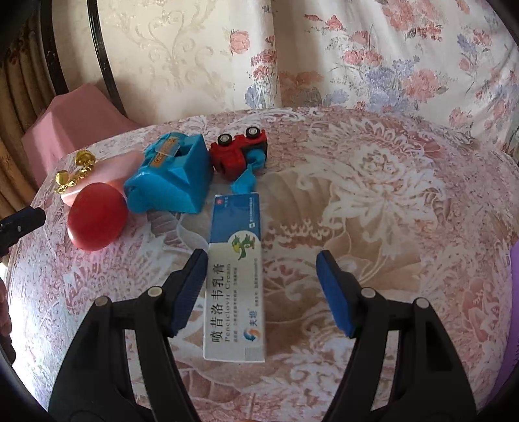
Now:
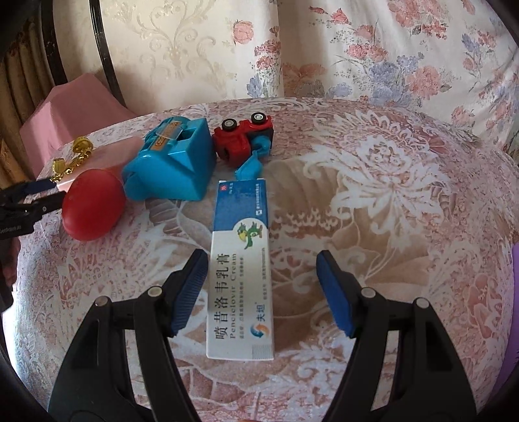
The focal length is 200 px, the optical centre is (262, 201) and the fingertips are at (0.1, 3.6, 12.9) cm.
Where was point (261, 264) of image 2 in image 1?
[253, 274]
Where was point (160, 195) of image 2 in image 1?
[161, 208]
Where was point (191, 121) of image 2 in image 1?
[188, 137]
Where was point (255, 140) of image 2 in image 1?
[249, 153]
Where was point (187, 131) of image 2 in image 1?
[184, 147]
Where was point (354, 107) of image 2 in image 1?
[348, 116]
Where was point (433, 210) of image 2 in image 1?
[427, 217]
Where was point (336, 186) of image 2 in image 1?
[328, 196]
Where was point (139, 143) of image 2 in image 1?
[139, 157]
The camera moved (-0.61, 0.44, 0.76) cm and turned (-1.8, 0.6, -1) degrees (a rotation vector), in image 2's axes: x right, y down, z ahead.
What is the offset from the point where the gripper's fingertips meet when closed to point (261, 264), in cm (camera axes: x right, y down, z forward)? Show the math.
Match in image 1: (253, 274)
Lens distortion: small
Without the rotation = (253, 274) rotated by (1.8, -0.6, 1) degrees = (250, 267)
Shift in x = 250 - 261 = -11 px
Pixels from centre = 250 - 262 = -12 px
Depth = (focal length * move right - pixels from centre * move ahead) / shift = (200 * (-0.61) - (-12) * 0.76) / (-11) = (-122 - (-9.12)) / (-11) = -112.88 / (-11) = 10.3 cm
Right of the camera = (x - centre x) * depth / focal length = (261 - 262) * 10.3 / 200 = -0.1 cm
Down from the camera = (y - centre y) * depth / focal length = (264 - 201) * 10.3 / 200 = 3.2 cm
From the fingertips = (right, down, depth) - fingertips = (-0.1, 3.2, 10.3) - (0.1, 3.6, 12.9) = (-0.2, -0.4, -2.6) cm
Would the fingertips close on that exact spot? yes
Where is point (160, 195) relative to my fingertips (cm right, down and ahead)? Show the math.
Match in image 1: (161, 208)
Lens distortion: small
Without the rotation = (161, 208) rotated by (1.8, -0.6, 1) degrees = (158, 200)
Shift in y = 200 - 195 = 5 px, too small to triangulate
Depth: about 15.2 cm
Right of the camera: about -8.5 cm
Down from the camera: about -0.5 cm
From the fingertips = (right, down, depth) - fingertips = (-8.5, -0.5, 15.2) - (0.1, 3.6, 12.9) = (-8.6, -4.1, 2.3) cm
Would the fingertips close on that exact spot? no
